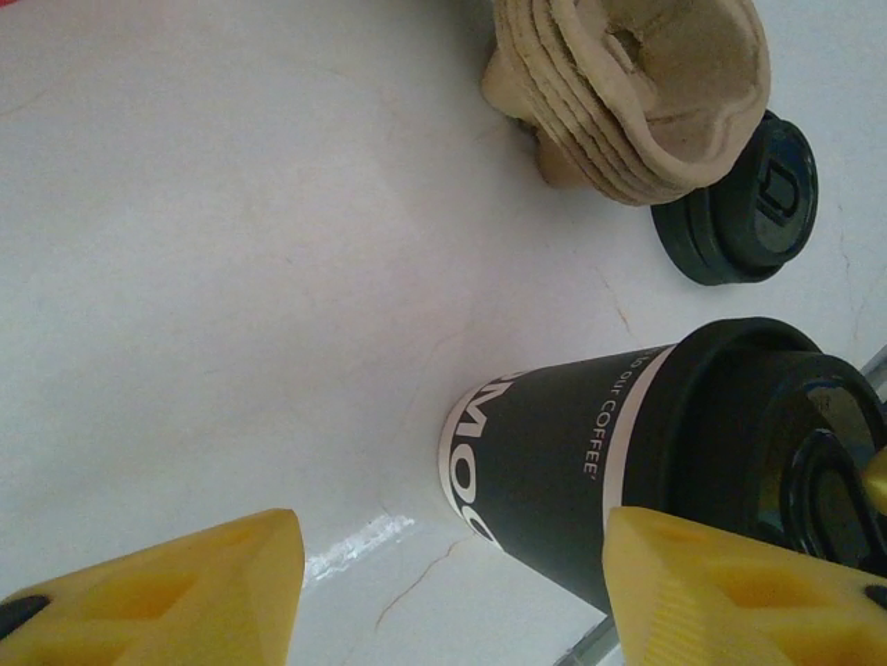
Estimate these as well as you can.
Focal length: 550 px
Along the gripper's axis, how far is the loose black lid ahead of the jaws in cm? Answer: around 18.5 centimeters
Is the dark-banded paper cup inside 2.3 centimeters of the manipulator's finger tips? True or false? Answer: false
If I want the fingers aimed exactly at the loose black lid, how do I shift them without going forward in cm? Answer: 13.5 centimeters right, 1.4 centimeters up
